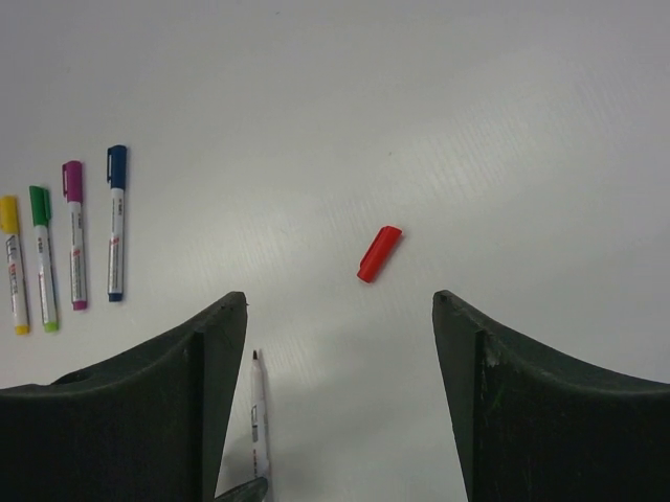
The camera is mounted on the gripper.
Which of the red cap at pixel (387, 237) or the blue pen at pixel (117, 154) would a wiper moving downward from the image's top border reach sooner? Return JSON.
Answer:
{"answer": "the blue pen"}
If the camera rolled a full turn around its lens axis, which side of the image would the green-capped pen at pixel (40, 201) be on, left or right? Return JSON.
Answer:
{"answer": "left"}
If a cursor moved straight across the picture from left to right, would it pass the green-capped pen at pixel (40, 201) before the red cap at pixel (387, 237)? Return JSON.
Answer:
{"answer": "yes"}
Gust hitting the blue pen at pixel (117, 154) on its outward-facing side: would it move right or left in the photo? Return JSON.
Answer:
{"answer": "right"}
When the magenta-capped pen at pixel (73, 169) is dragged toward the photo's centre, which side of it trails, right or left? Return JSON.
Answer:
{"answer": "left"}
In which direction, right or left, would the yellow-capped pen at pixel (7, 203) travel across the frame if it were brought toward the middle? Return JSON.
Answer:
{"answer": "right"}
